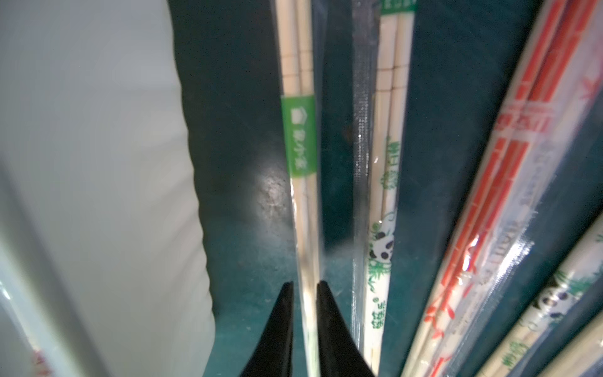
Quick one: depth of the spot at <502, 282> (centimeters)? approx. 10.1 cm
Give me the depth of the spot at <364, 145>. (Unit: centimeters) approx. 8.4 cm
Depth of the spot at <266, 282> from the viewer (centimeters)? approx. 11.7 cm
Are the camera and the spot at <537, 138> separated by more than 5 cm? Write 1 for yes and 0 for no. 1
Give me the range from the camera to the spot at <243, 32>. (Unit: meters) approx. 0.073 m
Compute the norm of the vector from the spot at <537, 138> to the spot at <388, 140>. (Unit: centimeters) approx. 4.8 cm
